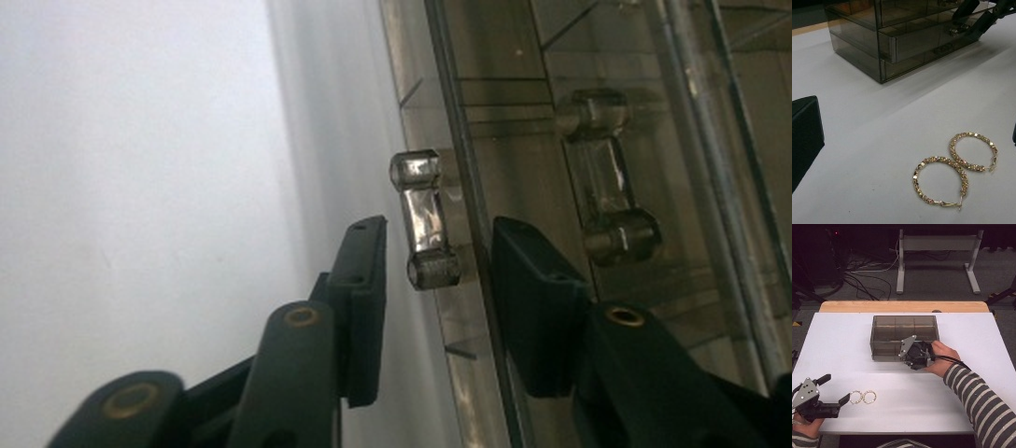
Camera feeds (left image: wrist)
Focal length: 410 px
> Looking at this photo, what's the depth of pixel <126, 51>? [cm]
About 13.6 centimeters.
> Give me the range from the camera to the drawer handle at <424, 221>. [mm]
About 93 millimeters.
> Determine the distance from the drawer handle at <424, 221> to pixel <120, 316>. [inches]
About 4.0 inches.
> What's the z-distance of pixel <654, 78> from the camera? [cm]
About 7.5 centimeters.
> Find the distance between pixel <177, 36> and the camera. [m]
About 0.142 meters.
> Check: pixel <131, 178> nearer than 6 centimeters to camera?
No.
